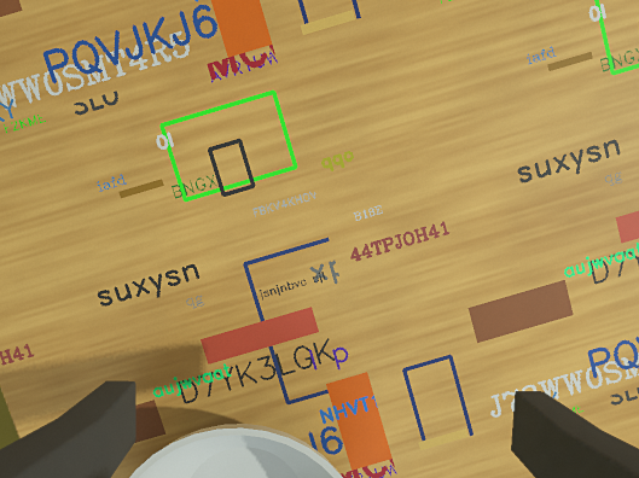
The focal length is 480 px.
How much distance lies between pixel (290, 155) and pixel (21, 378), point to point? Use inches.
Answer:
6.7 in
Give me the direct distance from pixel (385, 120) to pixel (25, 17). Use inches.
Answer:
6.7 in
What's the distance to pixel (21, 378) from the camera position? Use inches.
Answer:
9.0 in
